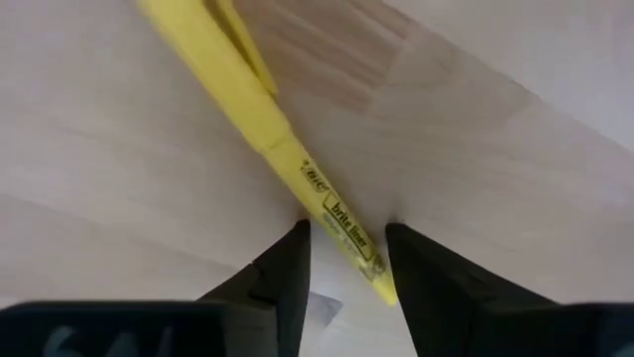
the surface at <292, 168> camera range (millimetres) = 89
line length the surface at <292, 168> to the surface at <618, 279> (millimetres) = 120
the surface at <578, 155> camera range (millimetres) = 86
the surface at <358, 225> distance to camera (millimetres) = 100
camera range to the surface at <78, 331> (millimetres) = 35
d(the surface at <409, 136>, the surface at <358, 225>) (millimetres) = 31
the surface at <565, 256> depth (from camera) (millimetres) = 103
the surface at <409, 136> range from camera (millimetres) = 90
